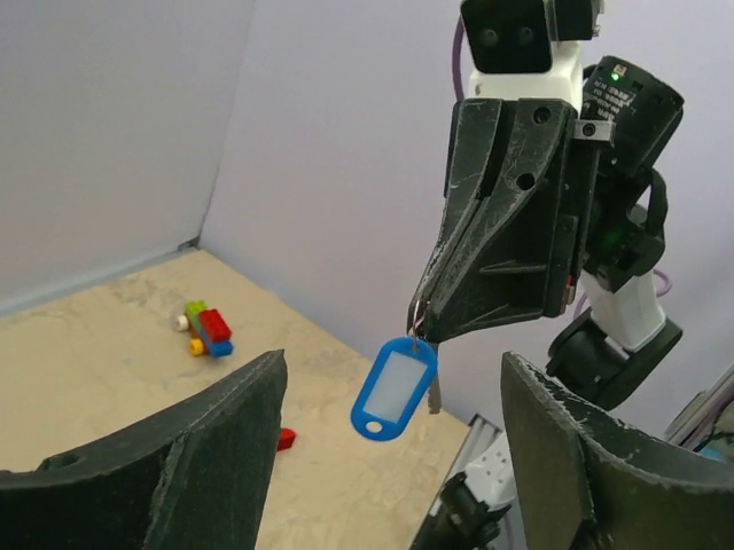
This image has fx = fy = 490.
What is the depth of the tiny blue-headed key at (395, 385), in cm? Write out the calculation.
Actual span ≈ 4.2 cm
Endpoints: (369, 439), (419, 340)
Span in the image = sqrt((419 - 369)^2 + (439 - 340)^2) = 111 px
Distance from the camera = focal length * actual span / span in the image = 490 * 4.2 / 111 = 18.5 cm
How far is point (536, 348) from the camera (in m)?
0.90
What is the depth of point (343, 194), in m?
0.95
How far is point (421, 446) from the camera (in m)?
0.89
